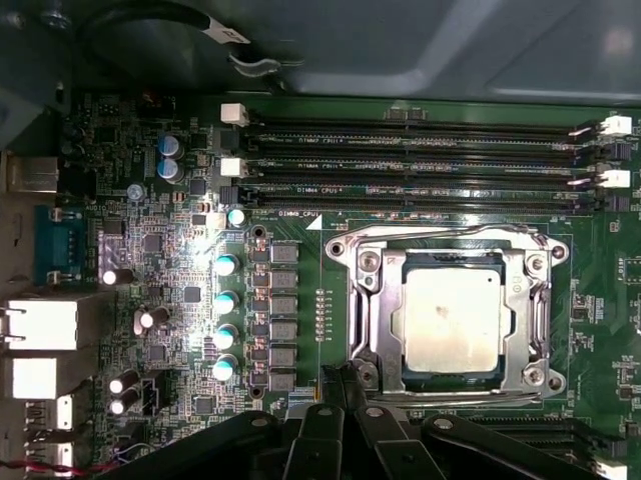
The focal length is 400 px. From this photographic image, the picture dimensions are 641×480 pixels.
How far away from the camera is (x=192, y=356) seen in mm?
163

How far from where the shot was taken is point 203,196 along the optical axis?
6.39 inches

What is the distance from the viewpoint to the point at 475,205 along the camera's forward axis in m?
0.164

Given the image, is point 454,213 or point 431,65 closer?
point 431,65

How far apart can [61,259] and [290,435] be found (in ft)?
0.370

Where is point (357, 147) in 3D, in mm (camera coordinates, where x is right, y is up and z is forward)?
(16, 41, 163)

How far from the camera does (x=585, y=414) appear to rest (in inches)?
6.66

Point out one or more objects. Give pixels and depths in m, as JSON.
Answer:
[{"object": "thin metal cpu cover", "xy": [373, 301], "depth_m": 0.159}, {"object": "green motherboard", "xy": [190, 269], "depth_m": 0.162}]

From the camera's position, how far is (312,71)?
0.152 meters

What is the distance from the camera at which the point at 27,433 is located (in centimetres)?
14.5

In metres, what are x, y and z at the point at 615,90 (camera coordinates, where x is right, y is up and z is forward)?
(0.118, 0.063, 0.156)

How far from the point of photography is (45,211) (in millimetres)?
151

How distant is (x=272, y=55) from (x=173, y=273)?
9.2 centimetres

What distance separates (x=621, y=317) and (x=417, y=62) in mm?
139

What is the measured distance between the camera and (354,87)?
0.162 metres

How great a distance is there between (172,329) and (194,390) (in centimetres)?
2.7

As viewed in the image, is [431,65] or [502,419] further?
[502,419]
